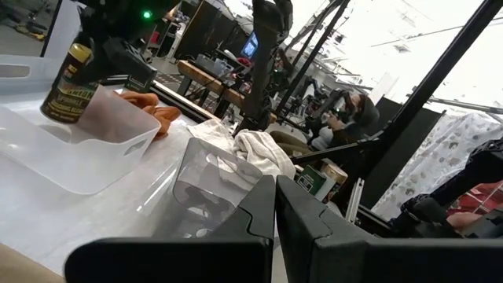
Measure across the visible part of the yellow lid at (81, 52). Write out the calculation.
True span ≈ 2.5 cm
Opposite edges: (72, 46), (88, 57)
Span in pixels = √((88 - 72)² + (57 - 46)²) = 19 px
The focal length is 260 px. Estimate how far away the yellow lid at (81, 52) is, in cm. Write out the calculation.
Distance from the camera = focal length × true span / span in pixels = 260 × 2.5 / 19 = 34.2 cm
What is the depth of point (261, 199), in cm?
8.0
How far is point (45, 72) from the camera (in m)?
0.386
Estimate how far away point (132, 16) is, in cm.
32.2
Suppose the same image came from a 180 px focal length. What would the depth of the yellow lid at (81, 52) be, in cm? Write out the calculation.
Distance from the camera = focal length × true span / span in pixels = 180 × 2.5 / 19 = 23.7 cm
